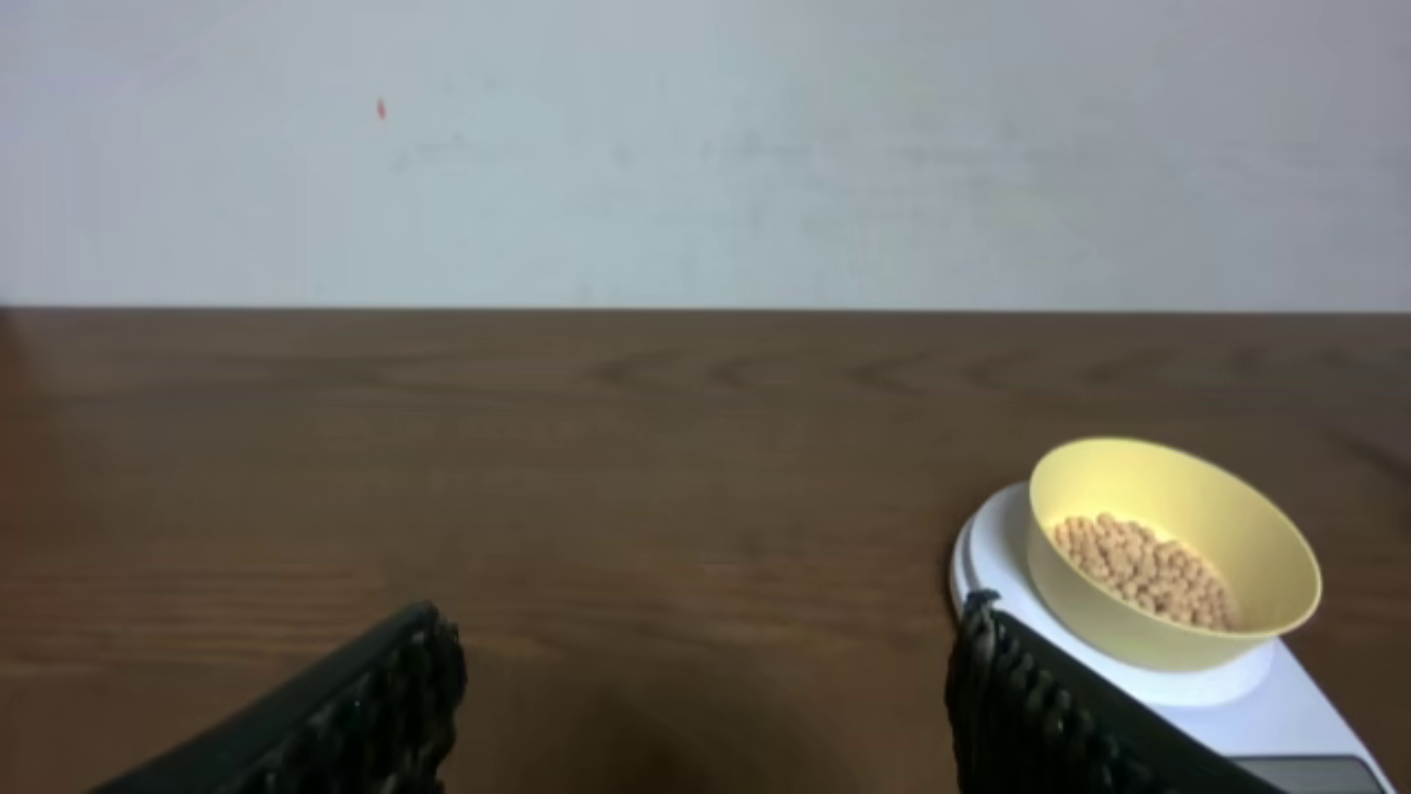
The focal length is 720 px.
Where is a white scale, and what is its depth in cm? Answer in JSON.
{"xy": [1246, 706], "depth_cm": 31.5}
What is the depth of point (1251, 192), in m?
0.598
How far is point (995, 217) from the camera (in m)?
0.600
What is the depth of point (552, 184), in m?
0.568
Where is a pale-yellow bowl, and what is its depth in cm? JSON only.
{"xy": [1129, 477], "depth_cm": 36.8}
